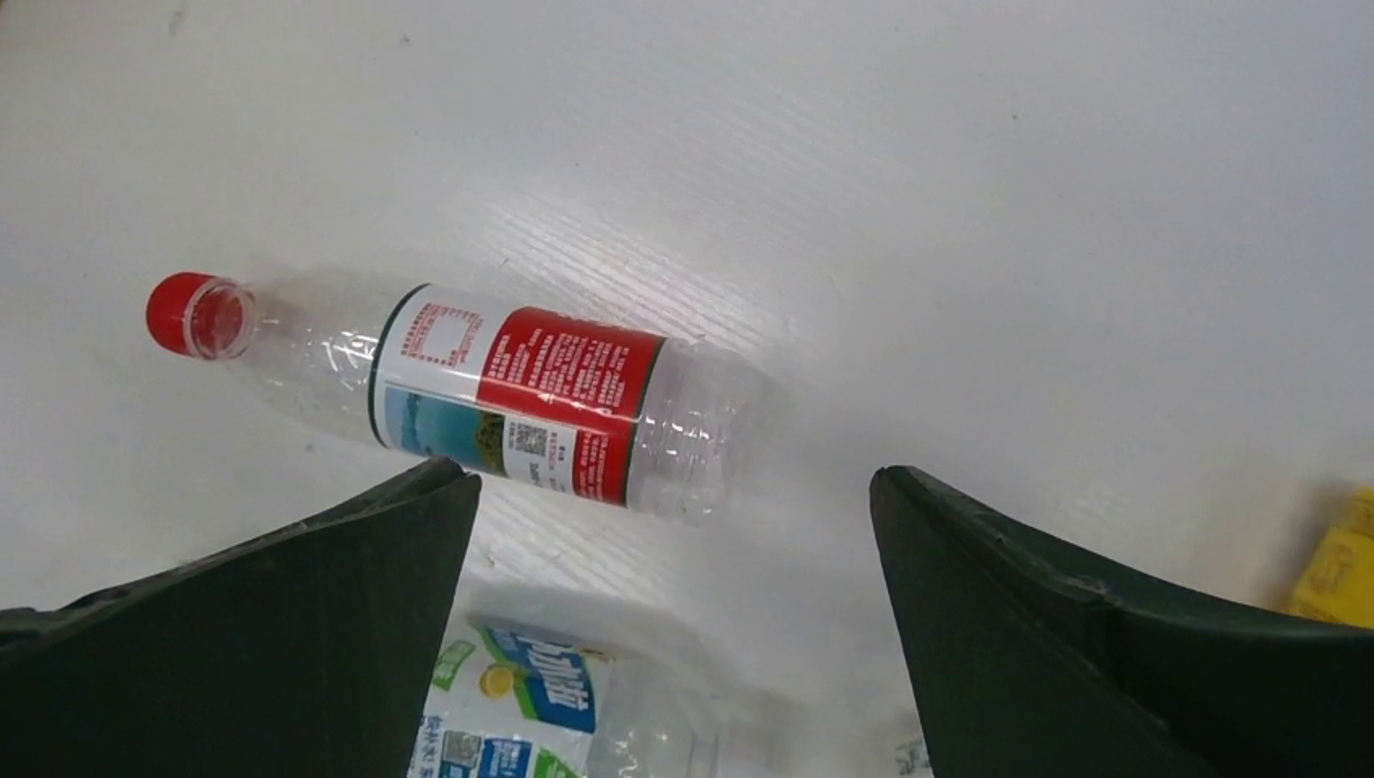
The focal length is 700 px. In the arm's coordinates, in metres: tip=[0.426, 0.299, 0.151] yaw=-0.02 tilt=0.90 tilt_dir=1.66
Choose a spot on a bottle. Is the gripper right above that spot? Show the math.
Bottle: at (588, 409)
Where the gripper would land: (702, 447)
Offset right in the image ≈ -0.035 m
Offset up in the image ≈ 0.012 m
Image right, in the arm's axes = (cos(yaw), sin(yaw)) = (cos(-0.02), sin(-0.02)) = (1.000, -0.020)
Image up, in the arm's axes = (-sin(yaw), cos(yaw)) = (0.020, 1.000)
Move = offset right × image right + offset up × image up = -0.035 × (1.000, -0.020) + 0.012 × (0.020, 1.000) = (-0.035, 0.013) m
New position = tip + move = (0.426, 0.299) + (-0.035, 0.013) = (0.391, 0.312) m
Length of the move = √((-0.035)² + 0.013²) = 0.037 m
Lined up (within 0.02 m)? 0.037 ≥ 0.02, so no
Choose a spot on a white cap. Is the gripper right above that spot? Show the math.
White cap: at (746, 744)
Where the gripper would land: (702, 447)
Offset right in the image ≈ 0.013 m
Offset up in the image ≈ -0.125 m
Image right, in the arm's axes = (cos(yaw), sin(yaw)) = (cos(-0.02), sin(-0.02)) = (1.000, -0.020)
Image up, in the arm's axes = (-sin(yaw), cos(yaw)) = (0.020, 1.000)
Move = offset right × image right + offset up × image up = 0.013 × (1.000, -0.020) + (-0.125) × (0.020, 1.000) = (0.010, -0.125) m
New position = tip + move = (0.426, 0.299) + (0.010, -0.125) = (0.436, 0.174) m
Length of the move = √(0.010² + (-0.125)²) = 0.125 m
Lined up (within 0.02 m)? 0.125 ≥ 0.02, so no
